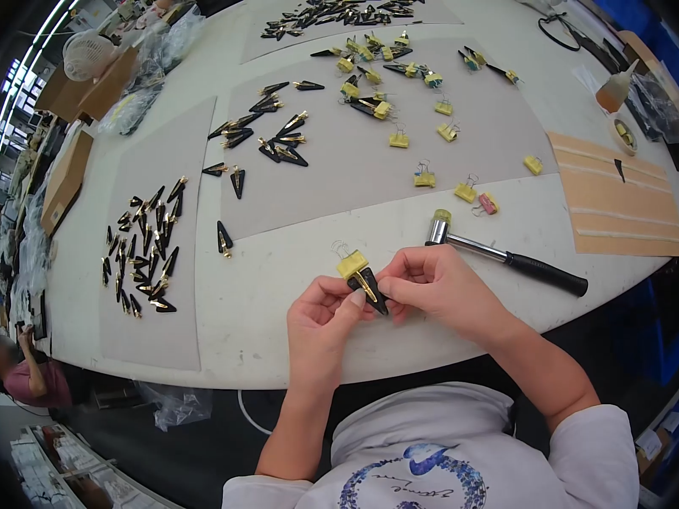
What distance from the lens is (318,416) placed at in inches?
9.90

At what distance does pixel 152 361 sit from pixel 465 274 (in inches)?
18.66

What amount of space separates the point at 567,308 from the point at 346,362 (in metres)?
0.30

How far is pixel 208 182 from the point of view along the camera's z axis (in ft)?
1.30

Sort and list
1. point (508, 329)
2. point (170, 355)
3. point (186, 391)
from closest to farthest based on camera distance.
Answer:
point (508, 329) → point (170, 355) → point (186, 391)

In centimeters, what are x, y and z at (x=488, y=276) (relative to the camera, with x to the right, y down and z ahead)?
(17.8, 2.6, 27.6)

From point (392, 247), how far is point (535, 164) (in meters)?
0.25

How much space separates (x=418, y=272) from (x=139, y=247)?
496mm

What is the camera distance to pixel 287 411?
24.1cm

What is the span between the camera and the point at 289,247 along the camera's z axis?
33.5 centimetres

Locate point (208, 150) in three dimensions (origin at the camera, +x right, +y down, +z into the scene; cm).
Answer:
(-24.6, -19.5, 41.8)

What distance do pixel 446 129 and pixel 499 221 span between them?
5.97 inches

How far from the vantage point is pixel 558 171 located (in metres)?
0.28

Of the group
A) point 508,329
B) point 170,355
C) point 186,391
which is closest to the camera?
point 508,329

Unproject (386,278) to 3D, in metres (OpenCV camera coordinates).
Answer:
(0.044, 0.022, 0.242)

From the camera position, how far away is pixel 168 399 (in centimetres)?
42.4

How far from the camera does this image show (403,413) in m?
0.33

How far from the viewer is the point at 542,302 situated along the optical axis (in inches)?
10.00

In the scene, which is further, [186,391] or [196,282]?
[186,391]

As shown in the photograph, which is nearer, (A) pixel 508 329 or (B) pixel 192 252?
(A) pixel 508 329

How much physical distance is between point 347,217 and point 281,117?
22.3 centimetres

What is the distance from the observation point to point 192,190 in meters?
0.40
